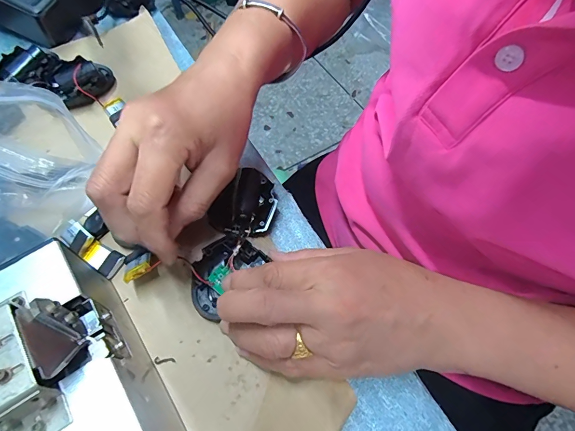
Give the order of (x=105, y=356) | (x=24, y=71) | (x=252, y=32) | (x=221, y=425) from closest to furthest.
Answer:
1. (x=105, y=356)
2. (x=221, y=425)
3. (x=252, y=32)
4. (x=24, y=71)

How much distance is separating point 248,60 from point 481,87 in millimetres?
147

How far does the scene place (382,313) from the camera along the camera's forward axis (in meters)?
0.208

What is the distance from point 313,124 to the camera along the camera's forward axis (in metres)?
1.256

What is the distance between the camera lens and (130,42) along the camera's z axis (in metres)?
0.389

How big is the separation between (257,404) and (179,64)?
33.6cm

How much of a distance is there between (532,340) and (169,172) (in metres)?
0.223

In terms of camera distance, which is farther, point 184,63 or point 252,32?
point 184,63

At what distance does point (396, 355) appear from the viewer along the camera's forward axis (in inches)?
8.46

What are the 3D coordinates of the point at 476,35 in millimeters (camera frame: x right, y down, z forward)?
(89, -85, 172)

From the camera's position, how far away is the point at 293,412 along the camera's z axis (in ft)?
0.726

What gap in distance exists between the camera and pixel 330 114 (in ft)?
4.170

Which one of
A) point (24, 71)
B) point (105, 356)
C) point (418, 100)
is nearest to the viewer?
point (105, 356)

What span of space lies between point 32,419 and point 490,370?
23.8cm

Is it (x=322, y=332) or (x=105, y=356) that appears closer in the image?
(x=105, y=356)

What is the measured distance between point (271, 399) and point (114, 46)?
37.6 cm

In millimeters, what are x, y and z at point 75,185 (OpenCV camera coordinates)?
(-183, -26, 311)

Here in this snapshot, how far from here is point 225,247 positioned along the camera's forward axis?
27.3 cm

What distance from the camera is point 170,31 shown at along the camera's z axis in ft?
1.371

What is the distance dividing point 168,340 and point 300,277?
10.8cm

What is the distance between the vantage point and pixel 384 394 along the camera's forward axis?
0.237 metres

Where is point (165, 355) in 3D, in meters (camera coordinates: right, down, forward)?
(-0.083, 0.095, 0.247)

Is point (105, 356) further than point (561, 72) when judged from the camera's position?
Yes
